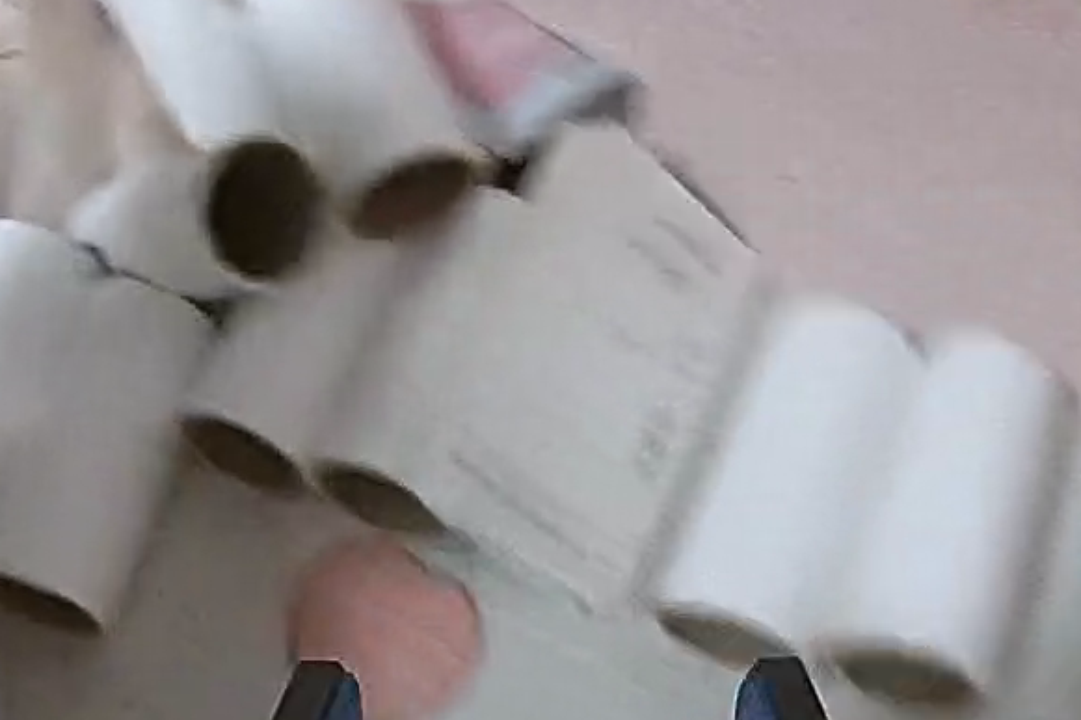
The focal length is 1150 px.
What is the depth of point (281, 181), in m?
0.310
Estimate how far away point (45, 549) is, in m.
0.275
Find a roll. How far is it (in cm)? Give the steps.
Location: (367, 101)
Edges: (287, 116), (423, 43)
Apparent span = √((423 − 287)² + (116 − 43)²) = 154 px
Real span ≈ 4.6 cm
Distance from the camera = focal length × real span ÷ apparent span = 1150 × 4.6 ÷ 154 = 34.4 cm
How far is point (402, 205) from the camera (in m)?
0.320
